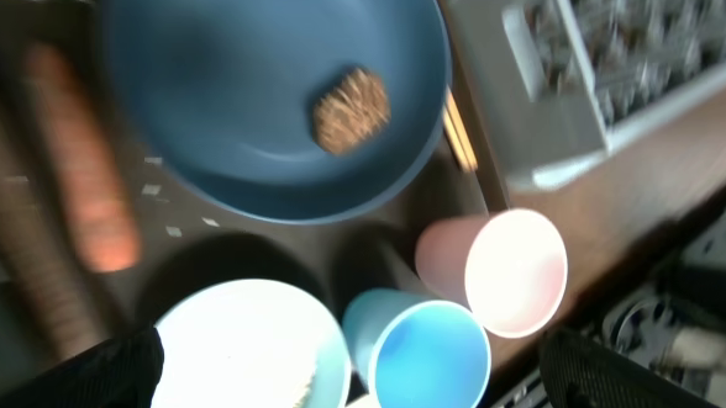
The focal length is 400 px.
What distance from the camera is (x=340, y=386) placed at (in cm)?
24.8

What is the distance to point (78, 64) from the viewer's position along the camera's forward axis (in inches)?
9.14

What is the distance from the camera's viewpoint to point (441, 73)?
268 millimetres

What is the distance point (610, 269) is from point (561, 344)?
1.179 ft

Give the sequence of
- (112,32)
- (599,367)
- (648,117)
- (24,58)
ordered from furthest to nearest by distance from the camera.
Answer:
(648,117) → (24,58) → (112,32) → (599,367)

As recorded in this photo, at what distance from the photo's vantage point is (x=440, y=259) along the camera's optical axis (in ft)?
0.881

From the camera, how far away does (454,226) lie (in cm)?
27.7

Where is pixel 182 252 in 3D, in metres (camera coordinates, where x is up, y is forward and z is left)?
(-0.031, 0.253, 0.115)

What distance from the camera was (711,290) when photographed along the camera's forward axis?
0.327 metres

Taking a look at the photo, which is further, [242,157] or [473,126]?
[473,126]

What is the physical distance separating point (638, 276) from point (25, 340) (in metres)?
0.485

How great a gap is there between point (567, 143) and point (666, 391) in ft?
0.784

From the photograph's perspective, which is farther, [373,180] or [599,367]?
[373,180]

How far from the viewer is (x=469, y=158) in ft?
1.059

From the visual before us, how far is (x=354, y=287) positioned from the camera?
0.965ft

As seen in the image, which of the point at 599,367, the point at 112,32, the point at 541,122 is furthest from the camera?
the point at 541,122

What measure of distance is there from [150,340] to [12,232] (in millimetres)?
203

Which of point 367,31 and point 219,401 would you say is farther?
point 367,31

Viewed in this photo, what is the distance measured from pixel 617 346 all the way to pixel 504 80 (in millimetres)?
251

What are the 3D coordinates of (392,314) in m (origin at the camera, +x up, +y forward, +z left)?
(-0.063, 0.228, -0.016)

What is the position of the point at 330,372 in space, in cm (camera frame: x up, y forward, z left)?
(-11.0, 25.8, 2.1)

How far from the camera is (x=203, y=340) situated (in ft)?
0.833

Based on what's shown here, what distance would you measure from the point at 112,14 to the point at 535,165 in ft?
0.933
